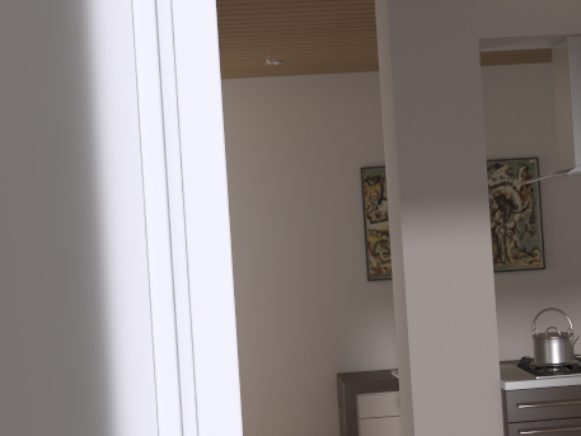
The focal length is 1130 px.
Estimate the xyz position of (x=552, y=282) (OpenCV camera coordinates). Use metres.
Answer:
(1.87, 0.46, 7.97)

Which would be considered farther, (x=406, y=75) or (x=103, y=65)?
(x=406, y=75)

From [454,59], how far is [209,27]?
360 centimetres

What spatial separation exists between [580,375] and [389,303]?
119 inches

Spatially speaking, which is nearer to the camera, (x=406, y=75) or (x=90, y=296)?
(x=90, y=296)

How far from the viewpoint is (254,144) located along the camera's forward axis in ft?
25.9

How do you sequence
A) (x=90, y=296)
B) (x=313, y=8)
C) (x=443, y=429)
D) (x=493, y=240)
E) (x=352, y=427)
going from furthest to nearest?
(x=493, y=240), (x=352, y=427), (x=313, y=8), (x=443, y=429), (x=90, y=296)

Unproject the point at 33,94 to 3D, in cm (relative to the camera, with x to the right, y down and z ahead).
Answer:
(-33, -16, 148)

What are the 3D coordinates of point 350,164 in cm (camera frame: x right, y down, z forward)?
(42, -38, 791)

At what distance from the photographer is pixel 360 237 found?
7.91 m

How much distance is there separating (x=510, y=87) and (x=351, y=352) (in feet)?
7.21

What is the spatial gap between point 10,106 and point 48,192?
0.40ft

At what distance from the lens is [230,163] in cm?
787

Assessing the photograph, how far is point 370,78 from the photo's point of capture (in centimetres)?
793

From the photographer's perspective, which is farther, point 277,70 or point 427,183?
point 277,70

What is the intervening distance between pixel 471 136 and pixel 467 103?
15 centimetres

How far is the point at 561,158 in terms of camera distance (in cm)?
529

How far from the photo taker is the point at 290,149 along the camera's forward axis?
7895 mm

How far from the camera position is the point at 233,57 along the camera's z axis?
693 cm

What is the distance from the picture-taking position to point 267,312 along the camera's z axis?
7873mm

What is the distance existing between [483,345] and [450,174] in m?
0.77

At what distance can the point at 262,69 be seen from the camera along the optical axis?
749 cm

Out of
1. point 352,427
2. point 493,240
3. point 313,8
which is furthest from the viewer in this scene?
point 493,240
